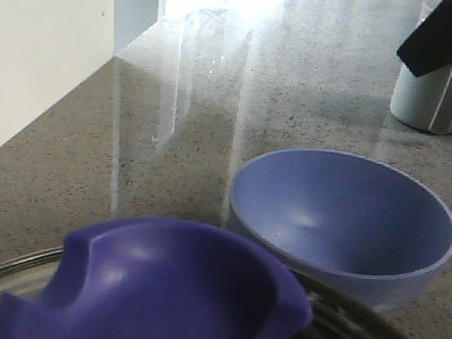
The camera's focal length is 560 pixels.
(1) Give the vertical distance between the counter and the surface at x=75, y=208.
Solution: approx. 0.000 m
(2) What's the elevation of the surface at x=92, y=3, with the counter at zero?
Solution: approx. 0.084 m
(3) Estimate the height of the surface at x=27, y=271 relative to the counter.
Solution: approx. 0.147 m
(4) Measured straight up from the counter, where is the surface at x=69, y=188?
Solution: approx. 0.000 m
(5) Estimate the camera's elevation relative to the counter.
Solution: approx. 0.281 m
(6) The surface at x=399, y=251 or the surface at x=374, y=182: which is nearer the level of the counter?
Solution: the surface at x=399, y=251
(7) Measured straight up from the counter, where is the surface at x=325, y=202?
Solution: approx. 0.030 m
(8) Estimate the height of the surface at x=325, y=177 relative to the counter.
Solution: approx. 0.049 m
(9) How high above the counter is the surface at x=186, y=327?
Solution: approx. 0.192 m
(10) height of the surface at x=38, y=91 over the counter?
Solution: approx. 0.025 m
